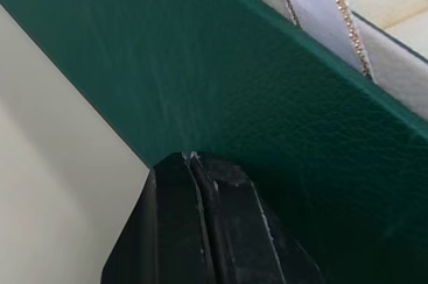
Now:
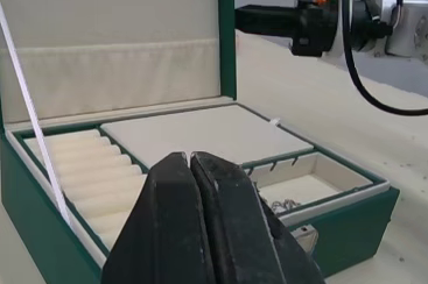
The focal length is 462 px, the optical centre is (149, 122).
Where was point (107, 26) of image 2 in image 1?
out of view
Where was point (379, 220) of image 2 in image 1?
out of view
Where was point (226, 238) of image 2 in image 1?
on the gripper
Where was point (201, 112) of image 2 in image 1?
out of view
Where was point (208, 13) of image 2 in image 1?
out of view
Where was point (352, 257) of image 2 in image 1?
out of view
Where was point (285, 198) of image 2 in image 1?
out of view
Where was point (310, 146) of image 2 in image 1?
out of view
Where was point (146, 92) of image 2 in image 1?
out of view
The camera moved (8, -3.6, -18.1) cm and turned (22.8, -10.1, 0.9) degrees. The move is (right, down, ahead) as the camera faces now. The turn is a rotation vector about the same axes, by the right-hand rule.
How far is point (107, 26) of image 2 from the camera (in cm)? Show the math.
In image 1: out of view, so can't triangulate
Estimated depth ≈ 37.1 cm
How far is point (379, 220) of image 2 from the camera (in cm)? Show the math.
In image 1: out of view, so can't triangulate
Estimated depth ≈ 31.3 cm
